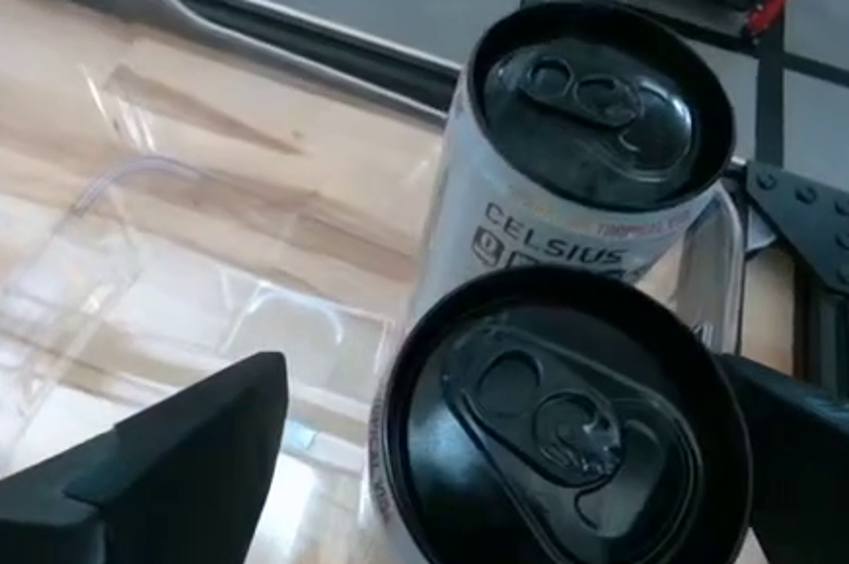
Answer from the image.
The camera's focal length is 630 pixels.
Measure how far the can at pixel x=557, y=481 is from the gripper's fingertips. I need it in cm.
2.5 cm

